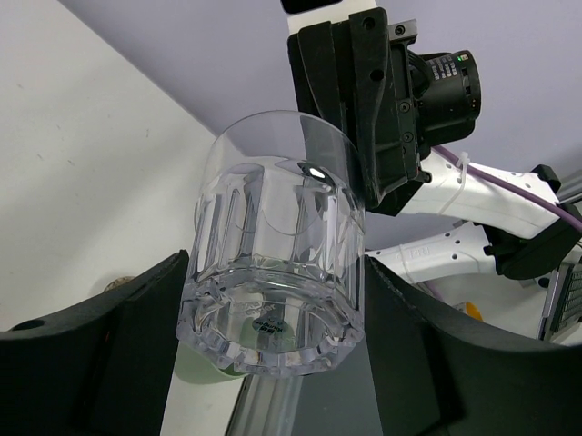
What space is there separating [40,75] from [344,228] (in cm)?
60.6

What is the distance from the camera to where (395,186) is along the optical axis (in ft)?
0.698

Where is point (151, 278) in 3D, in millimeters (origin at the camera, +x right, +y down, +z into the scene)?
(-43, 18, 112)

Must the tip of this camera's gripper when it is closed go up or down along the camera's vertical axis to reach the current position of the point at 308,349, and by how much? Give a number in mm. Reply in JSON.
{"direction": "down", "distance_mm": 29}

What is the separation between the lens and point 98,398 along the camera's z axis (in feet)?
0.251

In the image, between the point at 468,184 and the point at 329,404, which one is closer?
the point at 468,184

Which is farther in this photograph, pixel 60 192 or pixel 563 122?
pixel 563 122

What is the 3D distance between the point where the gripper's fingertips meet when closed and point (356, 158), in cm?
6.1

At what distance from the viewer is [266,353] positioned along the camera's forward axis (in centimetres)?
12.9

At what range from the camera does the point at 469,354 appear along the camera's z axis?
60 mm

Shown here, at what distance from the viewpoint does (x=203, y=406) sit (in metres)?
0.456

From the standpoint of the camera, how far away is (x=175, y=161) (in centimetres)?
62.9

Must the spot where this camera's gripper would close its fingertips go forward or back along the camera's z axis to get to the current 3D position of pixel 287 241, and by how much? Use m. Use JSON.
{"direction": "back", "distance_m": 0.030}

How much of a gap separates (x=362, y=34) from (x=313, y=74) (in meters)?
0.034

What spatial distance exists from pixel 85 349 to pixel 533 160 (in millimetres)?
801

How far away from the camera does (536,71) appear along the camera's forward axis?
1.896ft

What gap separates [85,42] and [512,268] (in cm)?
76.8

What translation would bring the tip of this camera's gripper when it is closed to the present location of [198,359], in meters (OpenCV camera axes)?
(-0.096, 0.139, 0.249)

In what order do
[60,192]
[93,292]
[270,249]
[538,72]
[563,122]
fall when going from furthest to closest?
[563,122], [538,72], [60,192], [93,292], [270,249]

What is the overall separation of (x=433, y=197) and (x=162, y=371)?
1.094 feet

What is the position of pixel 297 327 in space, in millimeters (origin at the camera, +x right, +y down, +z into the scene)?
(3, 37, 123)

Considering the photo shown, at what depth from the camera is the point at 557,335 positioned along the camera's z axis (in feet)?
1.993

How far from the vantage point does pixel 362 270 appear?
13.7cm

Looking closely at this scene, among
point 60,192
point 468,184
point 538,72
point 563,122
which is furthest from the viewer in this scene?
point 563,122

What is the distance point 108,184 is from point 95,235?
88 millimetres

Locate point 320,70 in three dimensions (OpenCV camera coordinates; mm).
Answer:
(17, -84, 199)

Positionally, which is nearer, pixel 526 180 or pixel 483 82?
pixel 526 180
